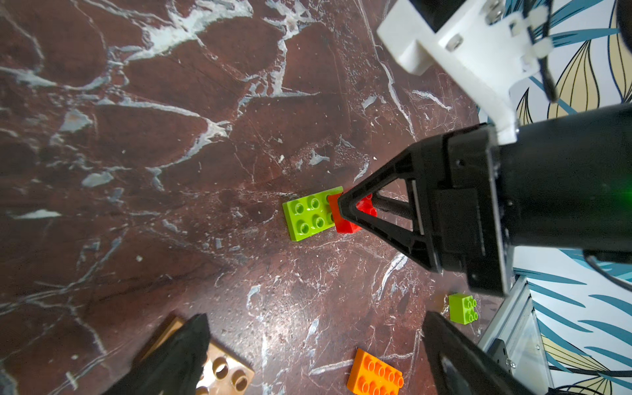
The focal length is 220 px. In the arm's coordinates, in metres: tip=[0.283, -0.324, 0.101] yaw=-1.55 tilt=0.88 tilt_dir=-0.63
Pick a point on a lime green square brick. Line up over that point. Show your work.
Lime green square brick: at (308, 211)
Going straight down, the gripper lands at: (246, 289)
Gap right in the picture ~ 0.046 m
Gap up in the picture ~ 0.056 m
Picture right, in the arm's axes = (cos(yaw), sin(yaw)) = (cos(-1.55), sin(-1.55)) = (0.021, -1.000)
Picture up, in the arm's axes = (-sin(yaw), cos(yaw)) = (1.000, 0.021)
Move = gap right * picture right + gap up * picture up = 0.046 * (0.021, -1.000) + 0.056 * (1.000, 0.021) = (0.057, -0.045) m
Goal = tip + move = (0.283, -0.324) + (0.057, -0.045) = (0.340, -0.369) m
Length of the move = sqrt(0.057**2 + (-0.045)**2) = 0.073 m
Lined up to begin with (within 0.02 m)? 0.073 >= 0.02, so no
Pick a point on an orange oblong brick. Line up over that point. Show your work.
Orange oblong brick: at (374, 377)
Going straight down, the gripper lands at: (246, 289)
Gap right in the picture ~ 0.124 m
Gap up in the picture ~ -0.087 m
Picture right, in the arm's axes = (cos(yaw), sin(yaw)) = (cos(-1.55), sin(-1.55)) = (0.021, -1.000)
Picture up, in the arm's axes = (-sin(yaw), cos(yaw)) = (1.000, 0.021)
Move = gap right * picture right + gap up * picture up = 0.124 * (0.021, -1.000) + (-0.087) * (1.000, 0.021) = (-0.084, -0.126) m
Goal = tip + move = (0.283, -0.324) + (-0.084, -0.126) = (0.199, -0.450) m
Length of the move = sqrt((-0.084)**2 + (-0.126)**2) = 0.151 m
Lined up to begin with (within 0.02 m)? 0.151 >= 0.02, so no
